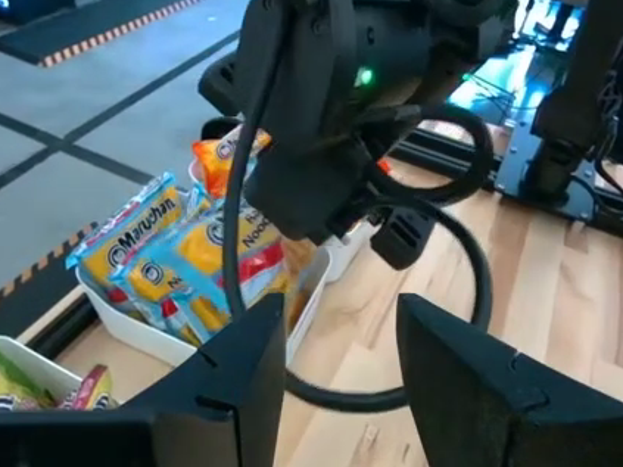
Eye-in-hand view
Depth to point column 100, row 140, please. Give it in feet.
7

Between point column 270, row 58 and point column 201, row 61, which is at greater depth?
point column 201, row 61

Please determine whether point column 295, row 370 is closer to the camera than point column 47, row 137. True or false?
True.

How far from the camera would you say point column 46, row 254 is? Give it in feet.
5

In the actual world, point column 164, row 86 is how far from point column 47, row 137? Give it in feet.
2

How far back from the lens is point column 164, row 86? Give it in feet.
8

